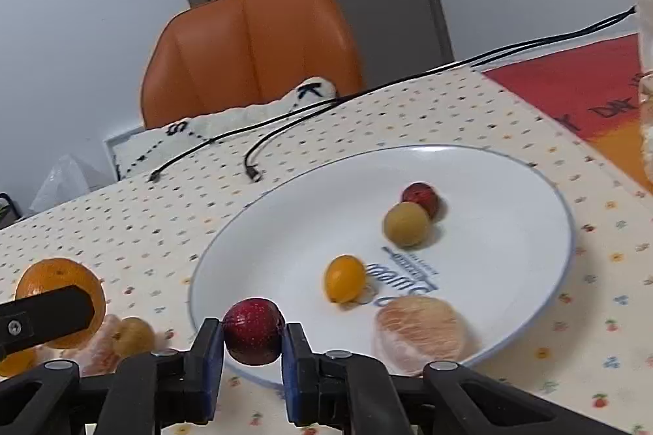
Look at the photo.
Sorting objects by depth in ascending order, with depth measured from the camera, which comes last, the dark red fruit at [254, 321] or the small orange at [345, 274]?
=> The small orange.
Suppose a depth sensor's output is colored so far things are bright and near things are dark. Which of the small orange at [345, 274] or the dark red fruit at [254, 321] shows up brighter?
=> The small orange.
Would a small pan to the right move the white plate at [497, 253] closer to the edge of the picture?
=> No.
With the least rotation, the arm should get the white plate at [497, 253] off the edge of the image. Should the camera yaw right or left?
=> Left.
